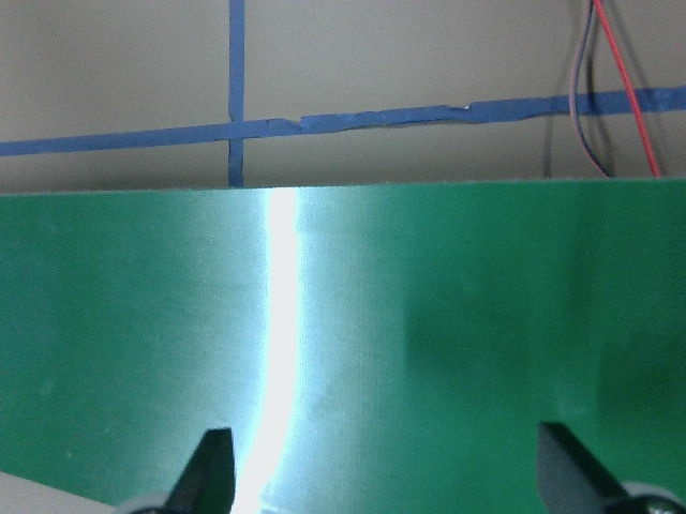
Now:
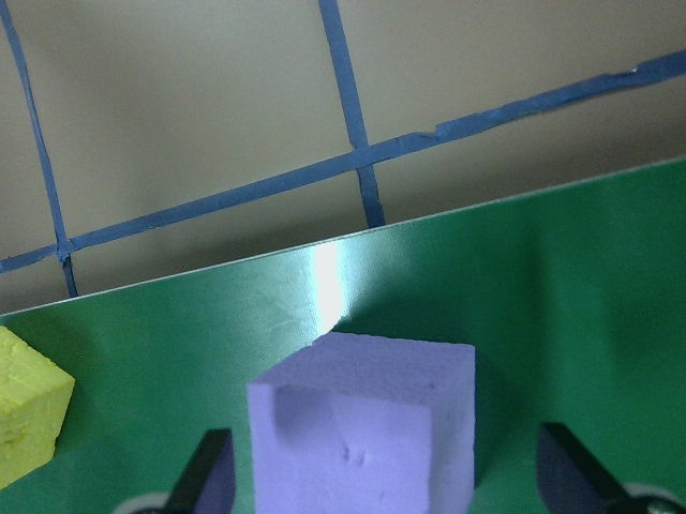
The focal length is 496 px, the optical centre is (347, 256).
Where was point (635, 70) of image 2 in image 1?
[467, 107]
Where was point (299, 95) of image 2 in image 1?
[195, 60]
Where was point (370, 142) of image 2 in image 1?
[245, 118]
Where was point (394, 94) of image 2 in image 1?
[274, 80]
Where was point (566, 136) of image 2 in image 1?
[402, 153]
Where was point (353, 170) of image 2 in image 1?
[225, 140]
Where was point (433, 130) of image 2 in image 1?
[298, 120]
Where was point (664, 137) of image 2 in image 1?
[477, 173]
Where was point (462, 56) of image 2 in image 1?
[335, 59]
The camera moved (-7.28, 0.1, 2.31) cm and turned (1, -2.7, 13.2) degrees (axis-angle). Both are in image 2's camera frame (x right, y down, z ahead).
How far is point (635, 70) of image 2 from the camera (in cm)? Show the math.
In image 1: (467, 107)
Lens distortion: small
With the camera's turn undone = (467, 107) rotated by (-1, 2.7, -13.2) degrees = (454, 89)
Parallax in x = 454 - 635 = -181 px
Pixels from centre = 454 - 347 = 107 px
Depth = (focal length * move right - pixels from centre * move ahead) / parallax = (496 * (-7.28) - 107 * 2.31) / (-181) = (-3610.88 - 247.17) / (-181) = -3858.05 / (-181) = 21.3 cm
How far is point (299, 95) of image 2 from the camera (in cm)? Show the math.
In image 1: (195, 60)
Lens distortion: small
With the camera's turn undone = (195, 60) rotated by (-1, 2.7, -13.2) degrees = (182, 109)
Parallax in x = 182 - 299 = -117 px
Pixels from centre = 182 - 347 = -165 px
Depth = (focal length * move right - pixels from centre * move ahead) / parallax = (496 * (-7.28) - (-165) * 2.31) / (-117) = (-3610.88 - (-381.15)) / (-117) = -3229.73 / (-117) = 27.6 cm
